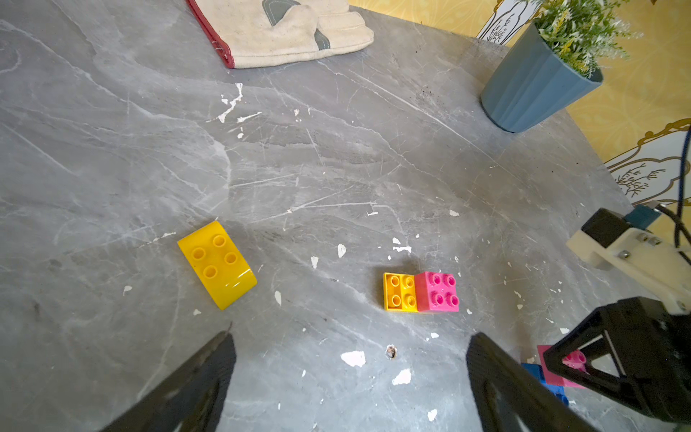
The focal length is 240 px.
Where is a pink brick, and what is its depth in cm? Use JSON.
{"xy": [435, 285], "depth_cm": 21.6}
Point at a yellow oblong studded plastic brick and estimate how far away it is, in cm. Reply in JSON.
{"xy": [219, 264], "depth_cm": 18.5}
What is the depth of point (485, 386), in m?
0.083
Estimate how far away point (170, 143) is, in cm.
22.9
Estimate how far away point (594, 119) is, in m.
0.578
